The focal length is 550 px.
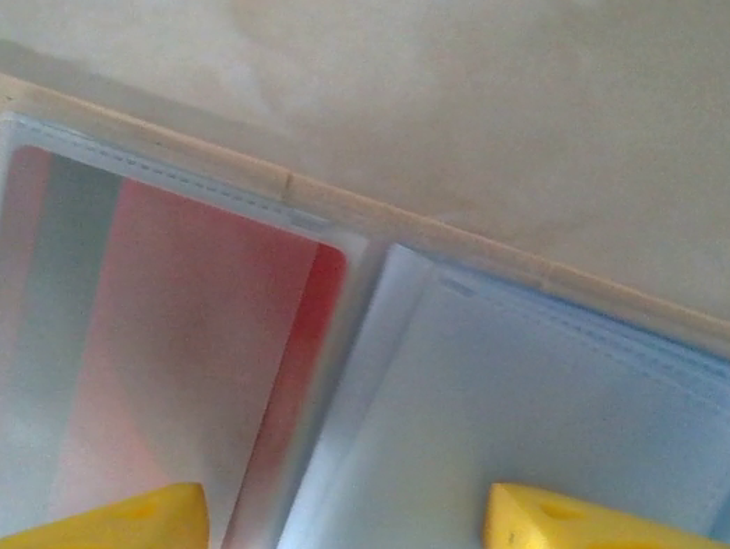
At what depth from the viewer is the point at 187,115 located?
0.301 ft

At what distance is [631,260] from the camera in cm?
9.0

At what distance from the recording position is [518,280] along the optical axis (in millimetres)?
89

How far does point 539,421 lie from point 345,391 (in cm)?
3.1

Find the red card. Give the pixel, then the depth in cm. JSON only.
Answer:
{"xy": [194, 355], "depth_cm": 8.9}

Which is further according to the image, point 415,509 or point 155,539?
point 415,509

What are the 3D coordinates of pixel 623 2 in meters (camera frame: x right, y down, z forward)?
(0.038, -0.040, 0.085)

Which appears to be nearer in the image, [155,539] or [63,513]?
[155,539]

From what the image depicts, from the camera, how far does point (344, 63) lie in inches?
3.49

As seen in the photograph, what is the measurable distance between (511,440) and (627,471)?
2.0 centimetres

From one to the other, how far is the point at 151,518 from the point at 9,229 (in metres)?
0.053

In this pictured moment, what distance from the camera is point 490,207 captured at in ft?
0.296

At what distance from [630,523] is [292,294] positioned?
0.058 metres

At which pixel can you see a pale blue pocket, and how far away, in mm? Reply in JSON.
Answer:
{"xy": [542, 439], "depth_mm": 87}

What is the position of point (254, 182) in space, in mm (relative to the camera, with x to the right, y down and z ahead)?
(-18, -15, 89)

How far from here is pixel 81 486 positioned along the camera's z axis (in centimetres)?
9.4

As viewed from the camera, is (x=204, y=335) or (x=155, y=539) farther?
(x=204, y=335)

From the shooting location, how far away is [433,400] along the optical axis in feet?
0.285

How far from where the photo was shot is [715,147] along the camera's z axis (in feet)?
0.283
